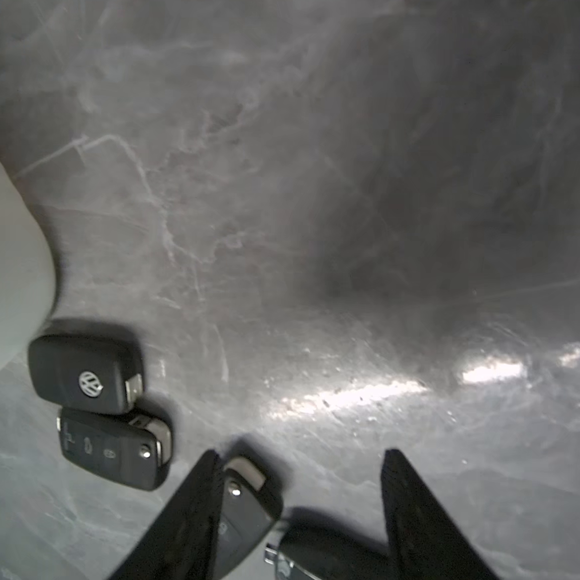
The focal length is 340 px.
Along the line the hand is pointing, how far ahead of the fingertips does the black car key at column 249, row 514 lie? Answer in a sentence. Answer: The gripper's remaining advance to be level with the black car key at column 249, row 514 is 2.7 cm.
how much to nudge the hand left or right for the black car key at column 249, row 514
Answer in a sentence. Answer: The lateral move that lines the hand up with the black car key at column 249, row 514 is 1.8 cm to the left.
Find the gripper-frame vertical offset from the pointing axis to the black car key at column 249, row 514. Answer in a sentence. Answer: In the wrist view, the vertical jog that puts the tool tip in line with the black car key at column 249, row 514 is 6.7 cm down.
